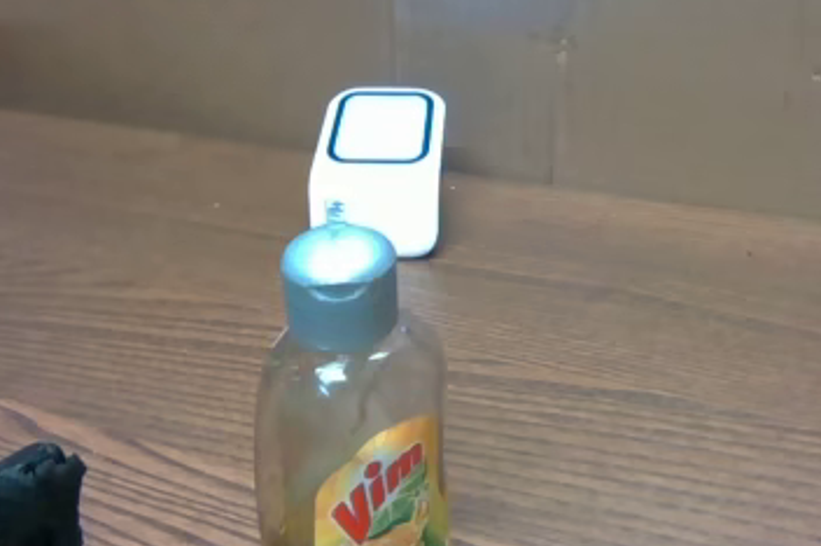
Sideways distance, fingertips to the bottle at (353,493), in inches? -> left by 1.5
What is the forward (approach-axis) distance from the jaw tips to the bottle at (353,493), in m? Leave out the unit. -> 0.093
